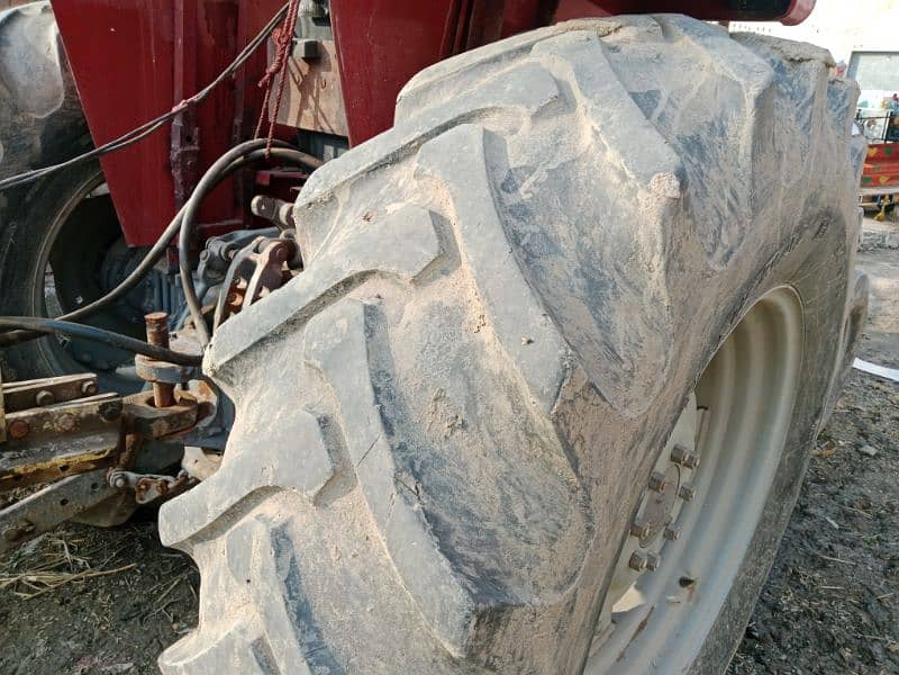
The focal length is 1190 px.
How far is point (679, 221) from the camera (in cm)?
152.1
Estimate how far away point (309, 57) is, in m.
2.31
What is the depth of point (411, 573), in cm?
139.6
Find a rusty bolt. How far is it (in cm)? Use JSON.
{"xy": [160, 341], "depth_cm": 213.1}
